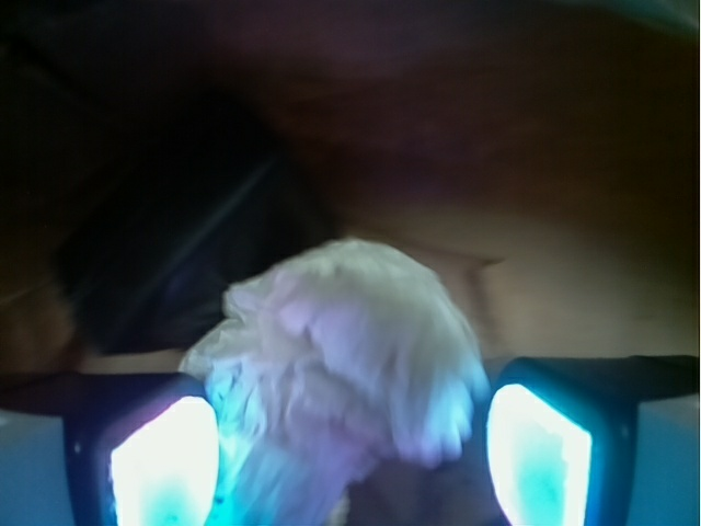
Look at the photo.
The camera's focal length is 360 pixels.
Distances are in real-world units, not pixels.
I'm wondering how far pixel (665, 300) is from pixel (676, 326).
0.3 in.
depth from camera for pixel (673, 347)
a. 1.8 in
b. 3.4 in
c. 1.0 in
b.
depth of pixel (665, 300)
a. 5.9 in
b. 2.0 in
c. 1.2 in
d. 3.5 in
d.
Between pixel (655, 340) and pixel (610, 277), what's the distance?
0.8 in.
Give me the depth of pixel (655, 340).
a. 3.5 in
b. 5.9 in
a.
